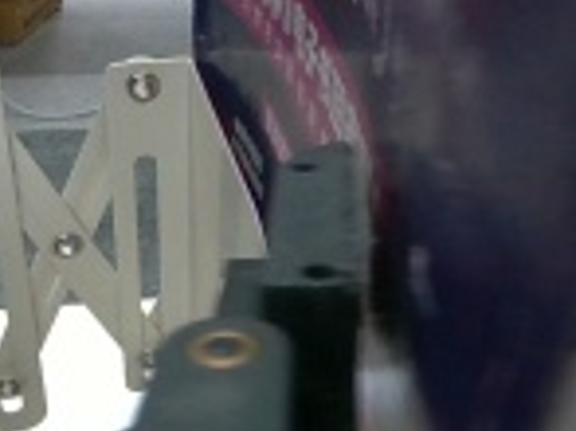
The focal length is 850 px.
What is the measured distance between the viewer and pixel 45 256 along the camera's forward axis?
0.27 m

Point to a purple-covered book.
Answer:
(452,76)

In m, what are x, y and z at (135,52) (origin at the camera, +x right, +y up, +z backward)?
(-0.328, 0.355, -1.849)

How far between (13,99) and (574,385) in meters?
1.73

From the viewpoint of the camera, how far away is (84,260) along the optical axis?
26.9cm

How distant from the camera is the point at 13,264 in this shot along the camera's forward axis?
0.859ft

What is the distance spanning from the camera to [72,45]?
1.85 m

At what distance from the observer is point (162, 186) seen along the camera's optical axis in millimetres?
255

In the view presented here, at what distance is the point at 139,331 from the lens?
29.3 centimetres

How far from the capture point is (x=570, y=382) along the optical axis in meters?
0.05

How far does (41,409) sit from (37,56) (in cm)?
161.0

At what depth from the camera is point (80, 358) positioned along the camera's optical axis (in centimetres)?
34.2

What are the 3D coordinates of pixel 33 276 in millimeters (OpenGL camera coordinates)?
(-78, -18, -269)
